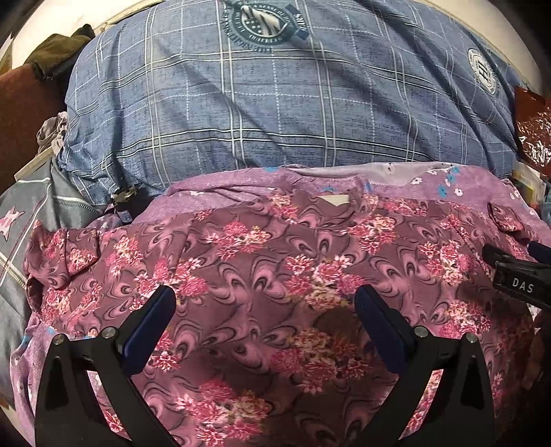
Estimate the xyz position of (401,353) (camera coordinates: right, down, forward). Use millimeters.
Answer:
(51, 48, 56)

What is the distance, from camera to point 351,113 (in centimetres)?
27.5

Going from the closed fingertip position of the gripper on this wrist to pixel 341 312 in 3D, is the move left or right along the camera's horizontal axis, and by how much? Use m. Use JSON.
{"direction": "right", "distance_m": 0.062}

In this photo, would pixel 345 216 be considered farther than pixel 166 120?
No

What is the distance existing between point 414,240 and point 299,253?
0.126m

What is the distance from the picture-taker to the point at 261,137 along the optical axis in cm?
29.6

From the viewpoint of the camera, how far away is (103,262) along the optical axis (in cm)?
20.7

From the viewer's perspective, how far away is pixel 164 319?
91mm

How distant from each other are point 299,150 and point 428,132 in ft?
0.787

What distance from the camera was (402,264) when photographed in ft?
0.557

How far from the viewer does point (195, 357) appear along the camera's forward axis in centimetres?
13.3

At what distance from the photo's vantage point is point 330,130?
286mm

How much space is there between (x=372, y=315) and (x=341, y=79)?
32.3 cm

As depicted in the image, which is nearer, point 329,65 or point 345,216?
point 345,216

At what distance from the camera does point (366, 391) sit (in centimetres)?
10.1

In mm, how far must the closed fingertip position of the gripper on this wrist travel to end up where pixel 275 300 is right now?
48

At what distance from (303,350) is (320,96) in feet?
1.059

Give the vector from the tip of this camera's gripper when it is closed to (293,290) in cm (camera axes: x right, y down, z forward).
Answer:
(2.5, 2.1, 4.3)

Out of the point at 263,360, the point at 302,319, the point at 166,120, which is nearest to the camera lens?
the point at 263,360

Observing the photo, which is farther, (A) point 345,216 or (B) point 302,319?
(A) point 345,216

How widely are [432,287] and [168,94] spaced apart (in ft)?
1.433

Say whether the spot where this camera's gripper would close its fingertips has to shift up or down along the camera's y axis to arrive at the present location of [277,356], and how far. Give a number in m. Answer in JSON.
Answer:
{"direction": "down", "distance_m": 0.059}

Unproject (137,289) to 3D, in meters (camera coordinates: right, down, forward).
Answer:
(-0.128, 0.065, 0.179)

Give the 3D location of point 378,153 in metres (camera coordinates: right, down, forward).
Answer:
(0.184, -0.116, 0.293)

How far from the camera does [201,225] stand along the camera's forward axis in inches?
9.19

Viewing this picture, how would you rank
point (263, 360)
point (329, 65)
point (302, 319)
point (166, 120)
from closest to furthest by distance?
point (263, 360) < point (302, 319) < point (329, 65) < point (166, 120)

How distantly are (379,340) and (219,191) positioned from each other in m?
0.268
